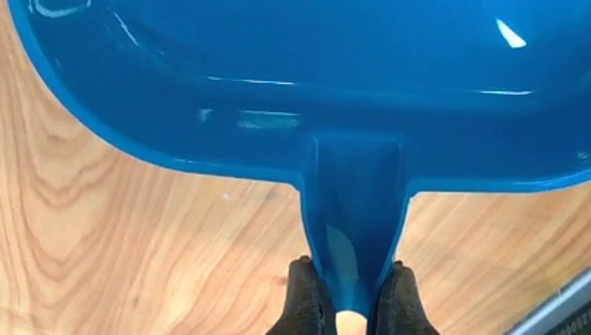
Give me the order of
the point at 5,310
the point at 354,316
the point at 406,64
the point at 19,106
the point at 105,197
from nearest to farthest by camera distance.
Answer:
the point at 354,316 → the point at 406,64 → the point at 19,106 → the point at 105,197 → the point at 5,310

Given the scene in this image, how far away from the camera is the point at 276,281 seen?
22.6 cm

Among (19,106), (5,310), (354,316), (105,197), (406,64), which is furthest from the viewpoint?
(5,310)

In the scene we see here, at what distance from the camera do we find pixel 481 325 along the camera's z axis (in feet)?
0.768

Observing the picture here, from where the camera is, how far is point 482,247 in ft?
0.658

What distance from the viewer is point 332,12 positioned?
12.6 cm

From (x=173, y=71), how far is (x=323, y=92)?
0.030 metres

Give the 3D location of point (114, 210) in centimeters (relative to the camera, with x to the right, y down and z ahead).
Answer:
(-5.6, 1.4, 20.6)

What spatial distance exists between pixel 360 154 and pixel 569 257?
0.384 feet

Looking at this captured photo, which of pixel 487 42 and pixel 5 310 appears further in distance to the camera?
pixel 5 310

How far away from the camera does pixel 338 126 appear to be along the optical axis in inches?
4.89

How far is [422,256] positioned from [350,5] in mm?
107

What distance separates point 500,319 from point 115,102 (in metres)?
0.170

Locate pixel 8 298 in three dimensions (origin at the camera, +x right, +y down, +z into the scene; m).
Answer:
(-0.108, 0.050, 0.251)

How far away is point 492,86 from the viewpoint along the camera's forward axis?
129mm

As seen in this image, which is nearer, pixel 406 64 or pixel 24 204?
pixel 406 64

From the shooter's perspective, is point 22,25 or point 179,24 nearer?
point 22,25

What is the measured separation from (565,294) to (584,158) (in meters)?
0.122

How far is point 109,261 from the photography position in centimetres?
22.7

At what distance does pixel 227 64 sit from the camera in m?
0.133

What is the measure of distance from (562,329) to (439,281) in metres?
0.053

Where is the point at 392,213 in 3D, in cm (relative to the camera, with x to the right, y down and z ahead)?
(1.9, 0.9, 12.0)

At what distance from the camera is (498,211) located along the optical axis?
0.188 metres
